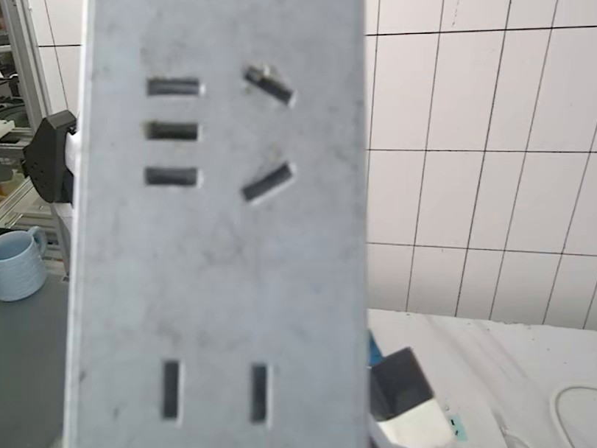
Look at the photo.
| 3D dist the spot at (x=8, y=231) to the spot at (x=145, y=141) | 1.111 m |
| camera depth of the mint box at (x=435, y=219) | no mint box in view |
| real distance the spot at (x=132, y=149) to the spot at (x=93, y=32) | 0.018 m |
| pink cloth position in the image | not in view |
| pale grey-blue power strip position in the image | (x=219, y=176) |
